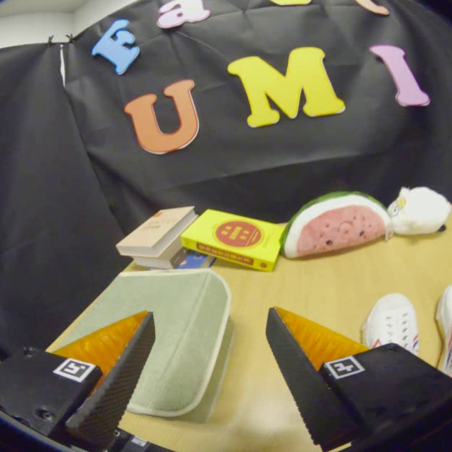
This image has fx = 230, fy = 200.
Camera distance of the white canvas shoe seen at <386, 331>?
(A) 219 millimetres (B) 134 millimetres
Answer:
A
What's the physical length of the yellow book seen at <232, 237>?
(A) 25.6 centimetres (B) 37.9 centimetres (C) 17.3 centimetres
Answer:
A
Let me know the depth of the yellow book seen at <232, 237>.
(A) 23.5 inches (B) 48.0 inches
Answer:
A
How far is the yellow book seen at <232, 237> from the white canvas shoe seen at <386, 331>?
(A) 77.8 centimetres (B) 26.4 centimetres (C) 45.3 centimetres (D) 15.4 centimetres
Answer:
C
